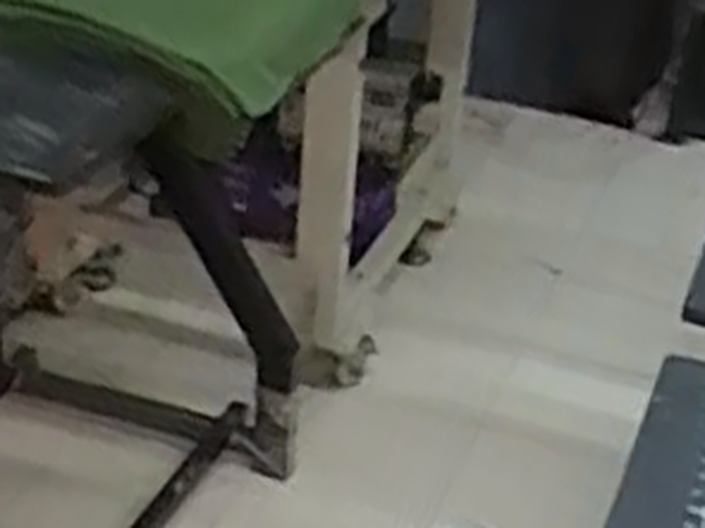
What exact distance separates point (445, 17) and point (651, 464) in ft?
5.251

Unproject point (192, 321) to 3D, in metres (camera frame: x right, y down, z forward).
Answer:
(-0.271, 0.097, 2.424)

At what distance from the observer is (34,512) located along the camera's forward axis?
2.037m

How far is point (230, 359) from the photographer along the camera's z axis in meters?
2.261

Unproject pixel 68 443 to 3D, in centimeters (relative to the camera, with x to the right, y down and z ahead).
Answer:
(-42.7, 26.9, 214.0)

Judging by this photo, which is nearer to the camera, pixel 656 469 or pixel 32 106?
pixel 656 469

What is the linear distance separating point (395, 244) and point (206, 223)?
0.825 meters

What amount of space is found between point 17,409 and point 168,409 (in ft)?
0.768

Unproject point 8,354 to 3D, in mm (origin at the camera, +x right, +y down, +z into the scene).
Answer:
(-560, 148, 2324)

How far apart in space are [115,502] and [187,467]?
4.52 inches

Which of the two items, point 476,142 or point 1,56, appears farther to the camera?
point 476,142

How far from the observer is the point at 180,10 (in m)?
1.610

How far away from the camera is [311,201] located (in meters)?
2.242

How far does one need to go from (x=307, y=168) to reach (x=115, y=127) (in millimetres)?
890

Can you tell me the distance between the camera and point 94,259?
2534mm

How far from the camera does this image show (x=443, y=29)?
2457 mm

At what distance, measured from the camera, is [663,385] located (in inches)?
40.88

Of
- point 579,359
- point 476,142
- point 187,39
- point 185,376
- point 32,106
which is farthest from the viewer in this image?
point 476,142

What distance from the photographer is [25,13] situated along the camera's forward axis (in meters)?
1.492

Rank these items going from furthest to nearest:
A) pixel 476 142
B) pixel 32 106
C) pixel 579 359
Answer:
pixel 476 142, pixel 579 359, pixel 32 106

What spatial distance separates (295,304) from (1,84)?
0.980m

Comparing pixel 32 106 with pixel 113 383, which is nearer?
pixel 32 106

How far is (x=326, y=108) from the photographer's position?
2.137 metres
